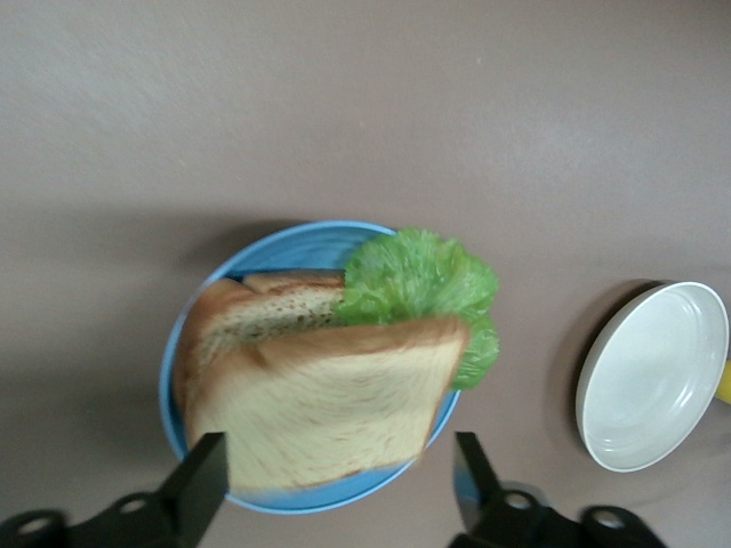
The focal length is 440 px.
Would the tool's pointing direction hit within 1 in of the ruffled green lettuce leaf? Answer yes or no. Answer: no
